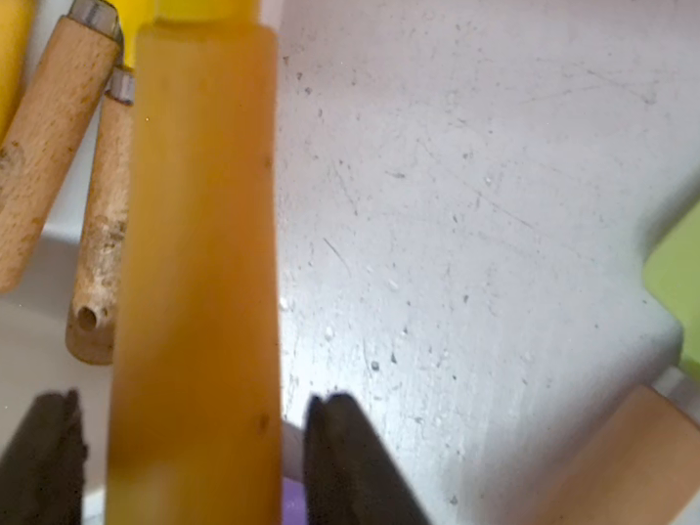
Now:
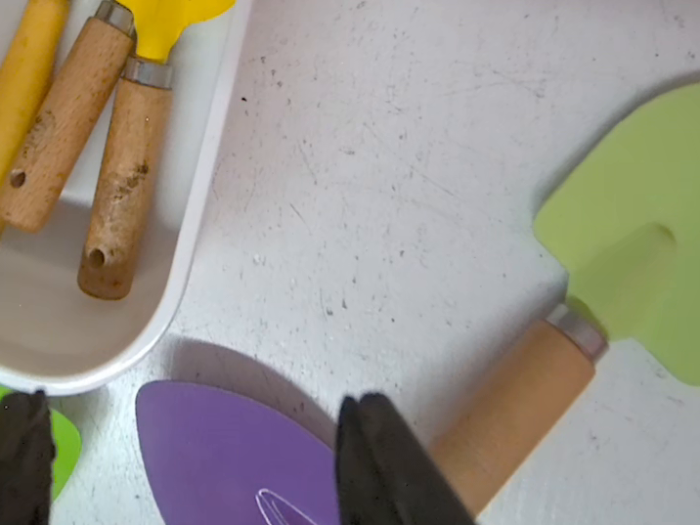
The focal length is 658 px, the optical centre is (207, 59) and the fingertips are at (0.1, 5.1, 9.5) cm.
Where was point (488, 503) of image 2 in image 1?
out of view
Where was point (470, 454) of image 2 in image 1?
out of view
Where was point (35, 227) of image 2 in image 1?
[7, 287]
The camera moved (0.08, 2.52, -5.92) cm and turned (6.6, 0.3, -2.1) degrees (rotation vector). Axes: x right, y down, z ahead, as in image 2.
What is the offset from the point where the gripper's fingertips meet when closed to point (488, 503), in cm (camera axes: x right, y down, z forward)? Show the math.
Match in image 1: out of view, so can't triangulate
Depth by eye ≈ 22.5 cm
Right of the camera ≈ 9.7 cm
Down from the camera ≈ 14.2 cm
From the fingertips = (right, down, depth) - fingertips = (9.7, 14.2, 22.5) - (0.1, 5.1, 9.5) = (9.6, 9.1, 13.0) cm
Between the fingers? no
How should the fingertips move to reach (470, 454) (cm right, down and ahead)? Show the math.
Match in image 1: out of view, so can't triangulate
Depth by eye ≈ 22.5 cm
Right of the camera ≈ 9.1 cm
Down from the camera ≈ 12.6 cm
From the fingertips = (right, down, depth) - fingertips = (9.1, 12.6, 22.5) - (0.1, 5.1, 9.5) = (9.0, 7.5, 13.0) cm
Between the fingers? no
